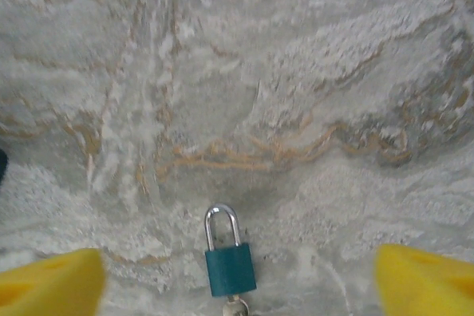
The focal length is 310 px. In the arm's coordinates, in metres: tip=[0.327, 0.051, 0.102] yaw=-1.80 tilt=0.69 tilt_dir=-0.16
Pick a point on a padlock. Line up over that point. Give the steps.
Padlock: pixel (231, 270)
Spot straight below the gripper: (249, 241)
Error right in the picture: about -0.010 m
Error up in the picture: about -0.014 m
Picture right, in the arm's axes = (cos(yaw), sin(yaw)) = (cos(-1.80), sin(-1.80)) = (-0.227, -0.974)
Picture up, in the arm's axes = (-sin(yaw), cos(yaw)) = (0.974, -0.227)
Move = error right * picture right + error up * picture up = -0.010 * (-0.227, -0.974) + (-0.014) * (0.974, -0.227) = (-0.011, 0.013) m
Target = tip + move = (0.327, 0.051) + (-0.011, 0.013) = (0.316, 0.064) m
Length of the move = sqrt((-0.011)^2 + 0.013^2) = 0.017 m
Lined up to begin with (within 0.02 m)? 0.017 < 0.02, so yes
